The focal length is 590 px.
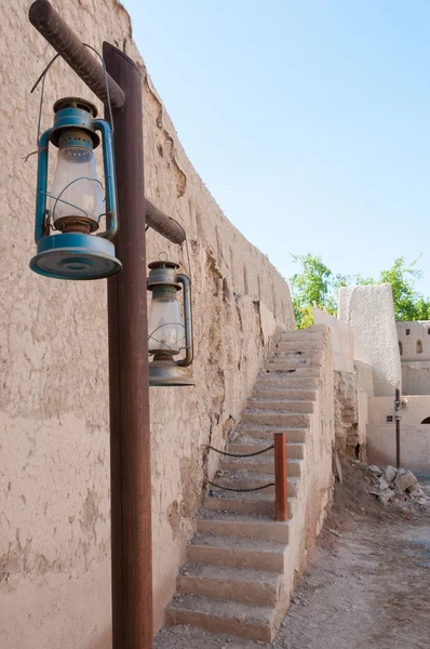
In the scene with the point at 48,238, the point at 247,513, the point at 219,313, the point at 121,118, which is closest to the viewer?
the point at 48,238

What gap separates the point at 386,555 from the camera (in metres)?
6.80

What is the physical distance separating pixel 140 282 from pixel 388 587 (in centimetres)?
499

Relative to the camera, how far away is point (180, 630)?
14.9ft

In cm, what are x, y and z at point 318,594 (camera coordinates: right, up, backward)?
(94, -246, -536)

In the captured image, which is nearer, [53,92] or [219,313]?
[53,92]

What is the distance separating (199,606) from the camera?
4.68 metres

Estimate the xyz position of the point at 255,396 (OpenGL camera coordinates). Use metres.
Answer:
(0.53, -0.94, -7.73)

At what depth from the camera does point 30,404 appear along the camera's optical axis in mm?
3004

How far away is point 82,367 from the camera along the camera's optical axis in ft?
11.7

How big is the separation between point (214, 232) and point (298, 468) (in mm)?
3604

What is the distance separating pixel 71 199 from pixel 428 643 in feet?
14.9

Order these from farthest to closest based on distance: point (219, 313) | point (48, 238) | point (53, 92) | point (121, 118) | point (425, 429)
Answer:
point (425, 429)
point (219, 313)
point (53, 92)
point (121, 118)
point (48, 238)

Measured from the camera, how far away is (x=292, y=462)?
601cm

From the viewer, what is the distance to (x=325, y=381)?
27.9 feet

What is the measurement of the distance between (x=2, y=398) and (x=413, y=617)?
13.4 feet

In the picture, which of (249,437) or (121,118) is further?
(249,437)

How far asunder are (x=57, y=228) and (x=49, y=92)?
82.6 inches

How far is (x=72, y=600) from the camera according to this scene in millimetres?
3297

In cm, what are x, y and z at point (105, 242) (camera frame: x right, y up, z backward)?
(-30, 22, -160)

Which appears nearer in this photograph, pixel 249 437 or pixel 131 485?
pixel 131 485

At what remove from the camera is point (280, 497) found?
5.29 meters

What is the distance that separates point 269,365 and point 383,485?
3423 millimetres
